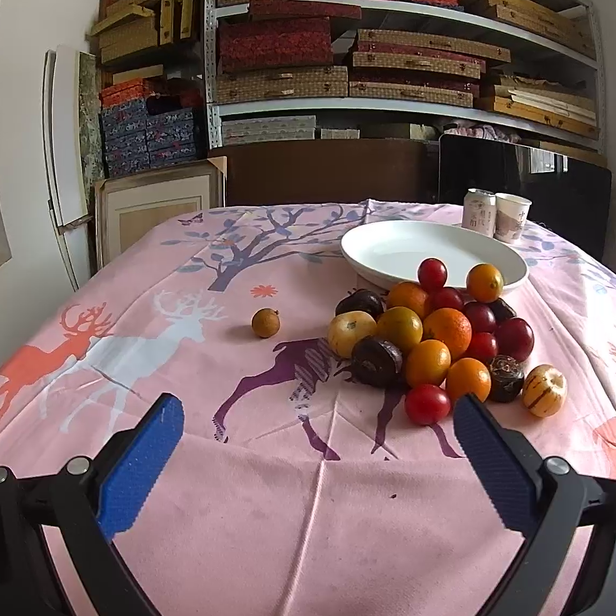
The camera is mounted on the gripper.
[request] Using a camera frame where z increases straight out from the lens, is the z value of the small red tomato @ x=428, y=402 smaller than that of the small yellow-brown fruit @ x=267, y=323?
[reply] yes
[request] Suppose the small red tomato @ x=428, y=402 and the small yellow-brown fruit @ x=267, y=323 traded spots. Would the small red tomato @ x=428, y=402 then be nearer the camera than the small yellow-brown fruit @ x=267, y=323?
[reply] no
